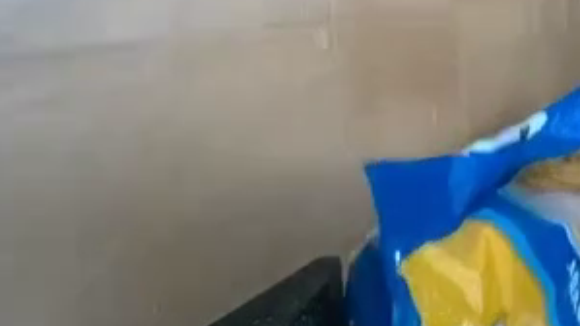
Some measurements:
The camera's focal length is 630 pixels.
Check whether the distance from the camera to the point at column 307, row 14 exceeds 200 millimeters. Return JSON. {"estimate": false}
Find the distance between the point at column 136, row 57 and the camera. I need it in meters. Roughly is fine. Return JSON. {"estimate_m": 0.09}
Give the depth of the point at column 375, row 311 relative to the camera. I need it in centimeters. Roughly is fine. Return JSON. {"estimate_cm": 10}
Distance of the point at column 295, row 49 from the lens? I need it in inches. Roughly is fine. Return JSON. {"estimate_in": 4}
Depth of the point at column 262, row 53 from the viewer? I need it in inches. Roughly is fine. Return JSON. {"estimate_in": 4}
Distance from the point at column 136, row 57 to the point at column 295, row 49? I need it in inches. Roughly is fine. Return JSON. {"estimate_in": 1}
